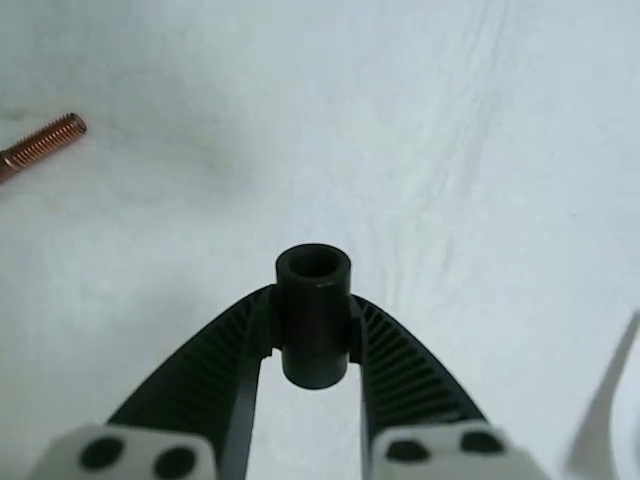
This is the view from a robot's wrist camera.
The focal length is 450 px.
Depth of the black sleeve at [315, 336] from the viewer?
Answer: 0.122 metres
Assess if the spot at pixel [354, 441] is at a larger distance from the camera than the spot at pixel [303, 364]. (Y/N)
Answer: Y
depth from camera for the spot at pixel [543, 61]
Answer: 0.186 metres
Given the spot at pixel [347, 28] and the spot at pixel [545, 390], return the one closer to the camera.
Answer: The spot at pixel [347, 28]
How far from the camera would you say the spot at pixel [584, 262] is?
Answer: 0.203 metres
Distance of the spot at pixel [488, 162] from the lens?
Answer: 0.191 metres
